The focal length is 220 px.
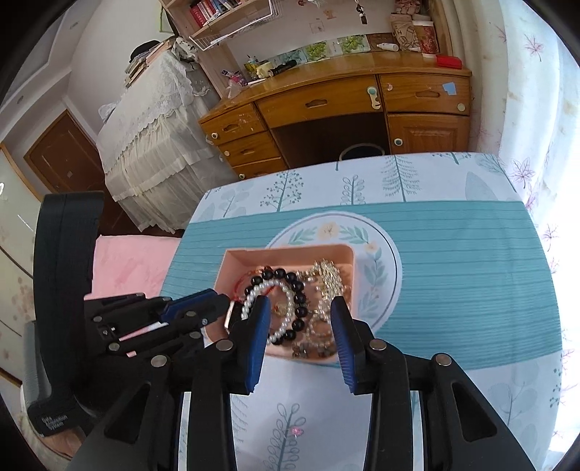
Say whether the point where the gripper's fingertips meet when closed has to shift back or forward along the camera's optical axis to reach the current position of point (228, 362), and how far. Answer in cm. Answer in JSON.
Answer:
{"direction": "back", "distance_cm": 5.8}

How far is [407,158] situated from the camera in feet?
1.12

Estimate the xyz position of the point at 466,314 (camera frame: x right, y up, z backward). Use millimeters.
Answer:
(184, -72, -187)

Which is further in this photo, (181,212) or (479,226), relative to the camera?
(181,212)

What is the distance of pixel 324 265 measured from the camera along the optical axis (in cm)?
27.1

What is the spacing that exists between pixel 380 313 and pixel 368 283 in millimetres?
41

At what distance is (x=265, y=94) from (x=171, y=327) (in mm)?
901

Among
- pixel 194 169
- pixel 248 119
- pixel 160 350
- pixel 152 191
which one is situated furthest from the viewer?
pixel 152 191

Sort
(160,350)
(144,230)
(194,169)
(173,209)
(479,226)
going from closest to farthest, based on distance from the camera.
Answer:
(160,350)
(479,226)
(194,169)
(173,209)
(144,230)

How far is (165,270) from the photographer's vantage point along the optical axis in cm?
63.6

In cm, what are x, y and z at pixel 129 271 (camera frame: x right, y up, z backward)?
(-73.2, -9.4, -75.0)

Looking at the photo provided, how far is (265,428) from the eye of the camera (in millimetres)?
195

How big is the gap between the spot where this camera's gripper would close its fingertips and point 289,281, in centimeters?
14.1

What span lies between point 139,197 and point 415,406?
1.99 m

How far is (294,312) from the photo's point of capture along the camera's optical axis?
252mm

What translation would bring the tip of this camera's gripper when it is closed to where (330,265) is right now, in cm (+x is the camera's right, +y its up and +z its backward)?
(3.6, 1.8, -13.9)

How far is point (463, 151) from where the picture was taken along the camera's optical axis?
65.2 cm

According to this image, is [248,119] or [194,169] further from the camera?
[194,169]

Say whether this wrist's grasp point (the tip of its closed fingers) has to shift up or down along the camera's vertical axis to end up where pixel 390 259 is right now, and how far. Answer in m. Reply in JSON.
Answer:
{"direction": "up", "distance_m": 0.025}

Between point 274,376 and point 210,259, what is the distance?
0.24 m

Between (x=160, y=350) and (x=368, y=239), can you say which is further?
(x=368, y=239)

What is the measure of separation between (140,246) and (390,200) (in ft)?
3.25

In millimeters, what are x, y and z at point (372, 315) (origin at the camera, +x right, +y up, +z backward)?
(82, -73, -233)

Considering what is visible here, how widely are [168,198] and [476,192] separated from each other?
1.65 meters

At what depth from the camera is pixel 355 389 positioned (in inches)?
2.63

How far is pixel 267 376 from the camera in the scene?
23.4 centimetres

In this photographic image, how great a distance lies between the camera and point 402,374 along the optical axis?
0.06 meters
